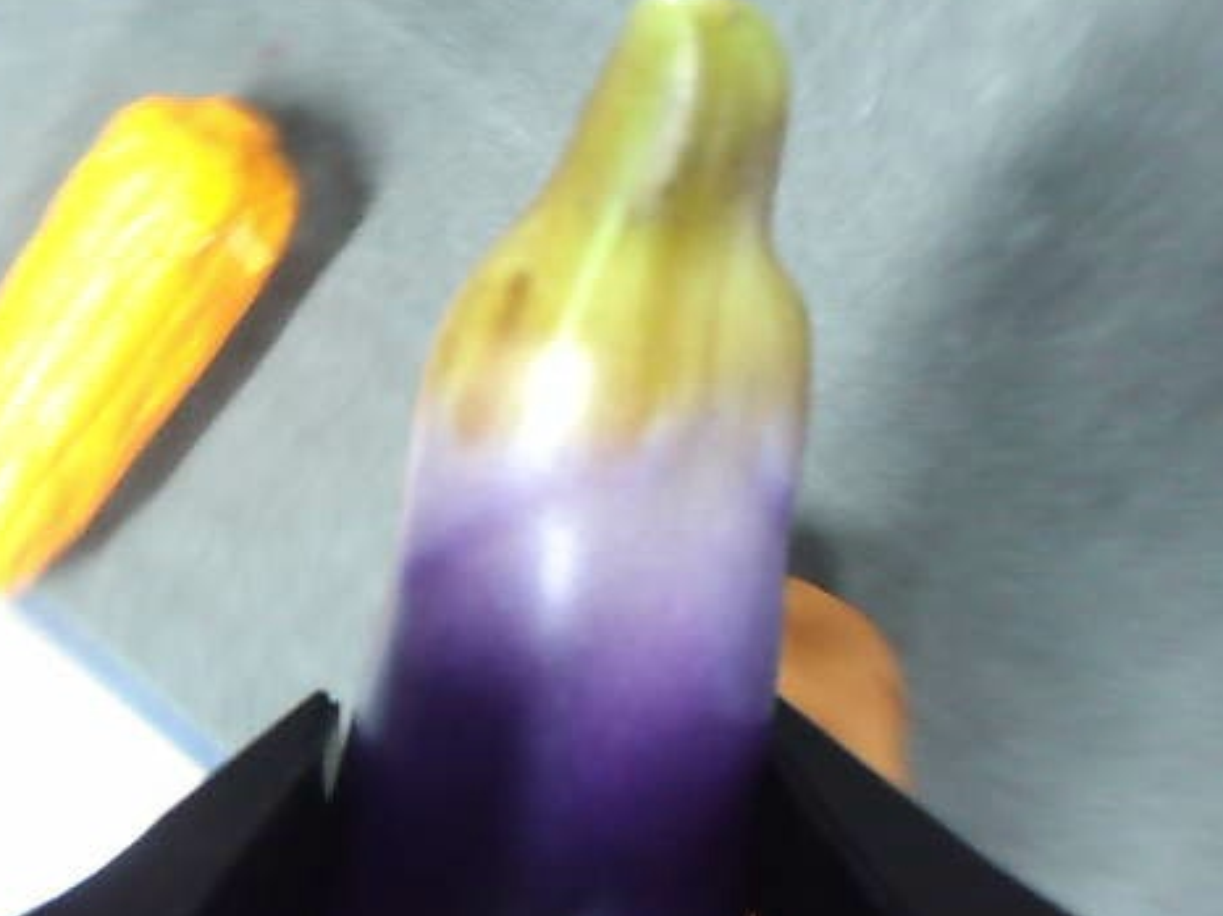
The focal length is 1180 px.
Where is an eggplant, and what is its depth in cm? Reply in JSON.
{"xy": [552, 762], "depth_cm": 9.3}
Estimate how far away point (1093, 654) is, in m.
0.263
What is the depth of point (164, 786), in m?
0.295
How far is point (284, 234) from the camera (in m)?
0.263
